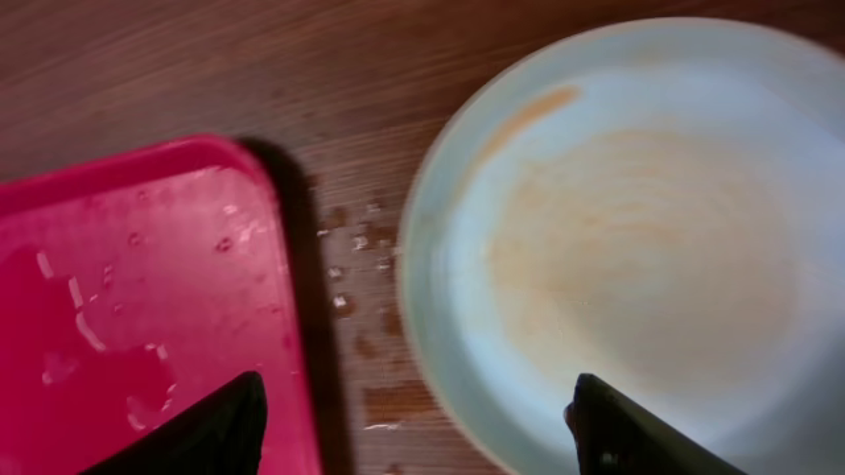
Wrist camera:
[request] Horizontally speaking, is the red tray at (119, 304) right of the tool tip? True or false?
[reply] false
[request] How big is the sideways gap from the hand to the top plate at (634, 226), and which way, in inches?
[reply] 3.7 in to the right
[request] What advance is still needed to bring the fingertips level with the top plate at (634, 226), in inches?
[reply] 3.9 in
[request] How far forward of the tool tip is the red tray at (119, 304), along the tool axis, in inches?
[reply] 5.8 in
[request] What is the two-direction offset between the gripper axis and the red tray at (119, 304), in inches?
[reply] 7.3 in to the left, then 3.0 in down
